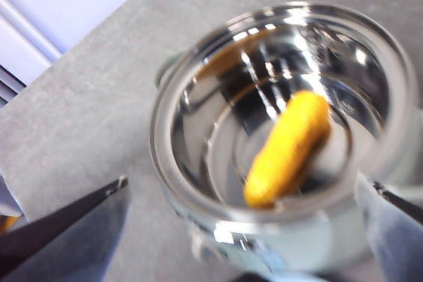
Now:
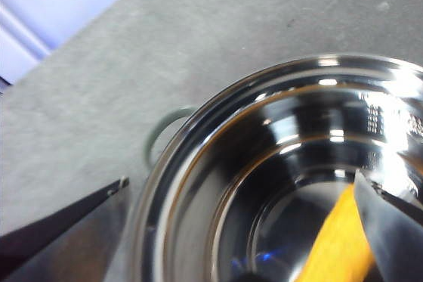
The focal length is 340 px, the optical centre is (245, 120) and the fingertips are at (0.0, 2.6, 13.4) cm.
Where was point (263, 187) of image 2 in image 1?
[245, 109]
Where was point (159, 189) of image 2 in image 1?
[166, 97]
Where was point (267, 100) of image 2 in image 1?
[236, 43]
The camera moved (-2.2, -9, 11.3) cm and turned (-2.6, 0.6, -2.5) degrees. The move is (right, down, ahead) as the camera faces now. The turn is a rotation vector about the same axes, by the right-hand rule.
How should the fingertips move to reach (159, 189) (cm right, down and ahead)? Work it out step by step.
In image 1: (166, 97)
Lens distortion: small
With the camera's turn undone = (166, 97) rotated by (2.6, -0.6, 2.5) degrees = (163, 78)
Shift in y = 78 - 189 = -111 px
Pixels from centre = 78 - 120 = -42 px
Depth = (focal length × move down - pixels from centre × move ahead) / shift = (340 × (-9) - (-42) × 11.3) / (-111) = (-3060 - (-474.6)) / (-111) = -2585.4 / (-111) = 23.3 cm
Right of the camera = (x - centre x) × depth / focal length = (159 - 245) × 23.3 / 340 = -5.9 cm
Down from the camera = (y - centre y) × depth / focal length = (189 - 120) × 23.3 / 340 = 4.7 cm
Offset = (right, down, depth) - fingertips = (-5.9, 4.7, 23.3) - (0.0, 2.6, 13.4) = (-5.9, 2.1, 9.9) cm
Between the fingers? no
